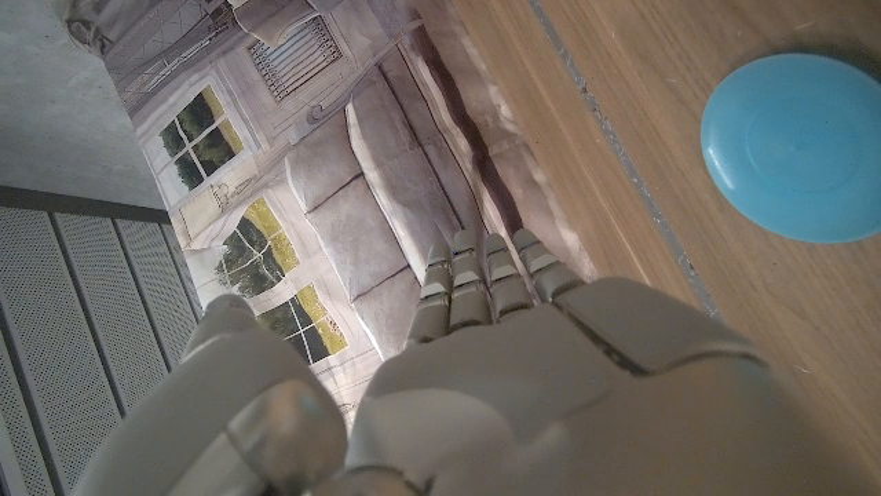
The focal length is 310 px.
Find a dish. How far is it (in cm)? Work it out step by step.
Pixel: (797, 145)
Endpoints: (790, 54), (790, 237)
Apparent size = 237 - 54 = 183 px
True size ≈ 9.6 cm
Distance = focal length × true size / apparent size = 310 × 9.6 / 183 = 16.3 cm
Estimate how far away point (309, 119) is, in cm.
70.0
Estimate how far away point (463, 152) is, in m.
0.59
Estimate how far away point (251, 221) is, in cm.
65.6
